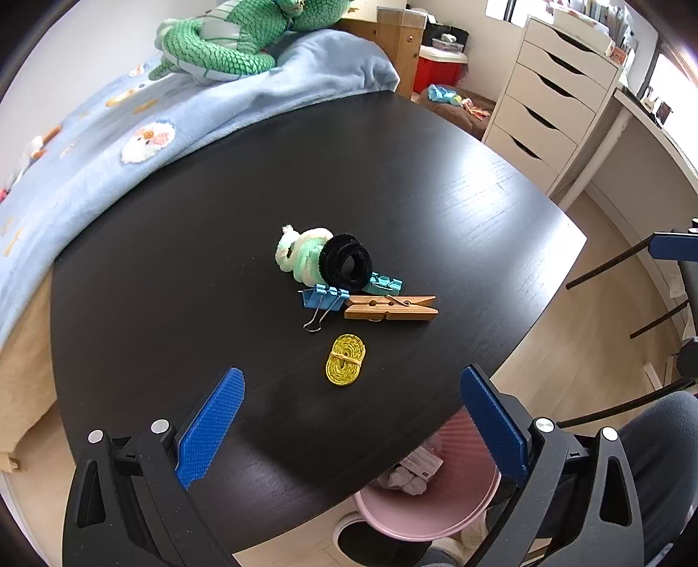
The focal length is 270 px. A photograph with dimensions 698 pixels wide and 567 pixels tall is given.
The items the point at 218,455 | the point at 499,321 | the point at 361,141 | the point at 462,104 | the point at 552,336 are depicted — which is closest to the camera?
the point at 218,455

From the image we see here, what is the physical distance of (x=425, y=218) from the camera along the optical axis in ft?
0.726

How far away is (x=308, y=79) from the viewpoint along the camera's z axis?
0.295m

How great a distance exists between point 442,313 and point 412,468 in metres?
0.377

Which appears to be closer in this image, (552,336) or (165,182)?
(165,182)

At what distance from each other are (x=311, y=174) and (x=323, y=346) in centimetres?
16.8

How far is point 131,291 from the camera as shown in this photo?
0.576 ft

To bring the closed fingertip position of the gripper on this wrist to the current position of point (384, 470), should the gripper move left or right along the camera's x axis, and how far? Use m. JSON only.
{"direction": "right", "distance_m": 0.019}

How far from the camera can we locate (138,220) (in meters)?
0.211

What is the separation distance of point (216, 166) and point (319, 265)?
0.199m

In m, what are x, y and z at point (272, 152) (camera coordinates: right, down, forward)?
(-0.088, -0.158, 0.258)

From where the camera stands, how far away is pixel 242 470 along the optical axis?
0.129 metres

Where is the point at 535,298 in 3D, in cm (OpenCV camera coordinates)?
(15.8, 0.2, 19.2)

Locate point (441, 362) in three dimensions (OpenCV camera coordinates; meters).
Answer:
(0.059, 0.044, 0.167)

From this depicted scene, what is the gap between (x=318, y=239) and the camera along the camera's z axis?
166 mm

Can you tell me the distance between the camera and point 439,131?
0.299 metres

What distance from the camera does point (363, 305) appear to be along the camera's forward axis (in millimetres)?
168

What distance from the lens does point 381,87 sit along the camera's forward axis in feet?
1.159

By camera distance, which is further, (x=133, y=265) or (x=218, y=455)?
(x=133, y=265)

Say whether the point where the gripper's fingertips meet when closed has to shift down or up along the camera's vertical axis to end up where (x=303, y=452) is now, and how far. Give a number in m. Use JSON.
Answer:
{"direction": "down", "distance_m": 0.058}

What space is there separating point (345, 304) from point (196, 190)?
7.95 inches

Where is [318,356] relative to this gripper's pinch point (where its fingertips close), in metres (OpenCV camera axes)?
(-0.021, 0.004, 0.034)

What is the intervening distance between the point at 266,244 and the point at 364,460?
169 millimetres

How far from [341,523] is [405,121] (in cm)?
68.9

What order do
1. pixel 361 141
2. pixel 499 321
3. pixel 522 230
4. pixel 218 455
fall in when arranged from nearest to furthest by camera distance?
1. pixel 218 455
2. pixel 499 321
3. pixel 522 230
4. pixel 361 141

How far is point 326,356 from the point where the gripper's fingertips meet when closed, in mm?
38

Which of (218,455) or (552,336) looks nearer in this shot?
(218,455)
